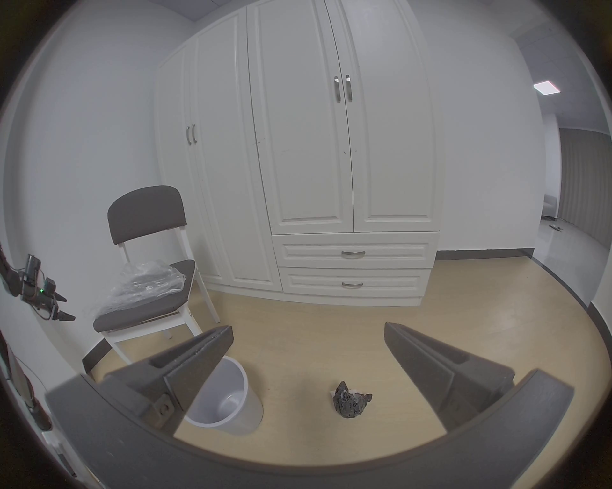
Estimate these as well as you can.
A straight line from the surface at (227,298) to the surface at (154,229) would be 68.4 centimetres long.
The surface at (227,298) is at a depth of 107.5 centimetres.
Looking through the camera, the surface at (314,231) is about 76.1 centimetres away.
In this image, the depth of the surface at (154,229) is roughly 57.0 centimetres.
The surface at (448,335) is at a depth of 57.6 centimetres.
